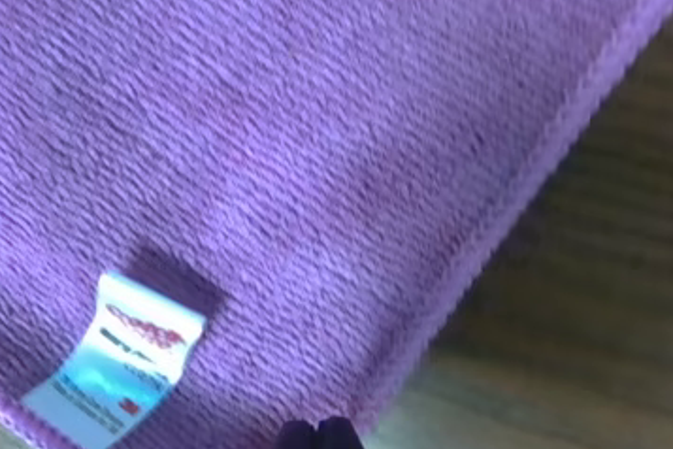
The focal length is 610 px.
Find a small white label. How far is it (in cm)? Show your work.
Position in the image: (119, 372)
Edge pixels: (80, 342), (164, 396)
Size in the image = √((164 − 80)² + (396 − 342)²) = 100 px
Physical size ≈ 2.1 cm
Distance = focal length × physical size ÷ size in the image = 610 × 2.1 ÷ 100 = 12.8 cm
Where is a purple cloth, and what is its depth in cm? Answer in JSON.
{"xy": [240, 104], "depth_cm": 11.0}
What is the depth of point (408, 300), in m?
0.110
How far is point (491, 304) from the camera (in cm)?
11.1
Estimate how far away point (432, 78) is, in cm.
10.4
